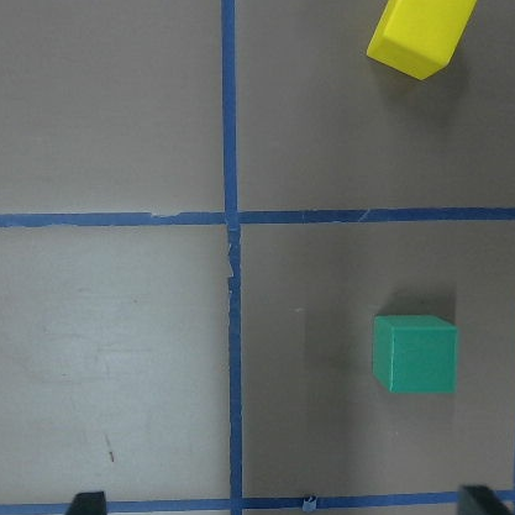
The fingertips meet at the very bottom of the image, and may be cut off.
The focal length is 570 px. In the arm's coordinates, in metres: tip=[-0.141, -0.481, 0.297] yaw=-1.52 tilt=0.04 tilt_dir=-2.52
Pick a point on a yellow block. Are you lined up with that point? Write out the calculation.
Yellow block: pixel (420, 29)
Going straight down, the gripper lands at: (240, 314)
Gap right in the image ≈ 0.120 m
Gap up in the image ≈ 0.201 m
Image right, in the arm's axes = (cos(yaw), sin(yaw)) = (cos(-1.52), sin(-1.52)) = (0.051, -0.999)
Image up, in the arm's axes = (-sin(yaw), cos(yaw)) = (0.999, 0.051)
Move = gap right × image right + gap up × image up = 0.120 × (0.051, -0.999) + 0.201 × (0.999, 0.051) = (0.207, -0.110) m
Goal = tip + move = (-0.141, -0.481) + (0.207, -0.110) = (0.066, -0.591) m
Distance to move = √(0.207² + (-0.110)²) = 0.234 m
Lined up (within 0.02 m)? 0.234 ≥ 0.02, so no
